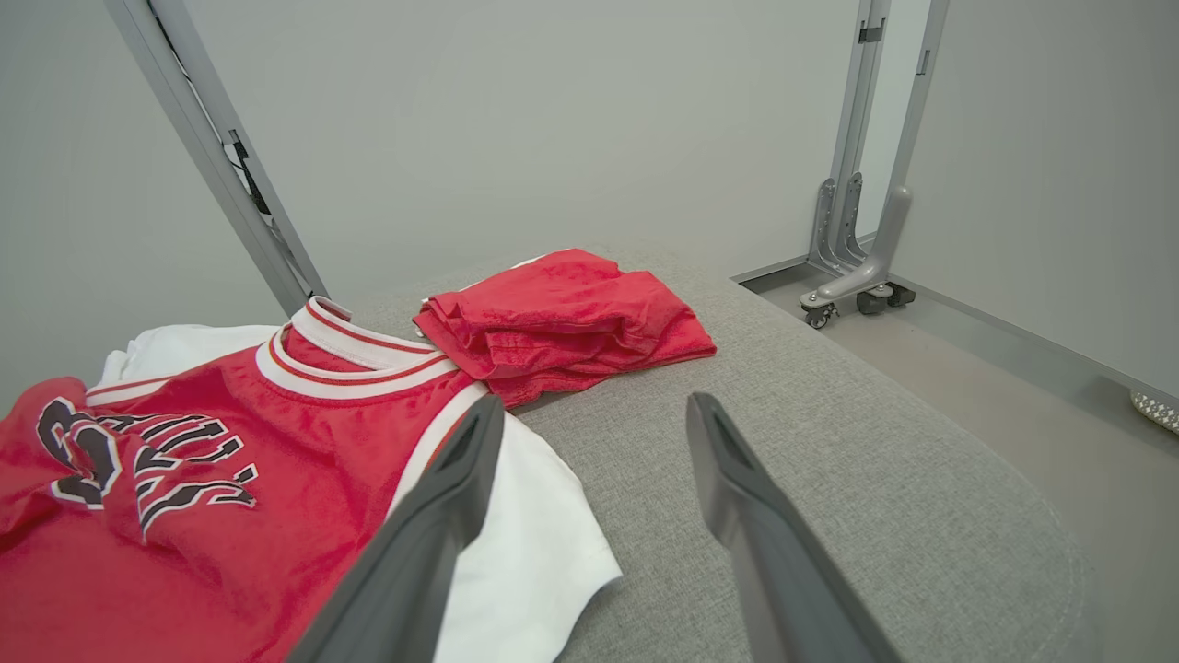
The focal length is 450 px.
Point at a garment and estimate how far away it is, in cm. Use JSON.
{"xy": [566, 323], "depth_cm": 25.6}
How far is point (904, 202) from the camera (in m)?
0.787
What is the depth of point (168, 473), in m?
0.212
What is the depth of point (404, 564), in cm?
6.4
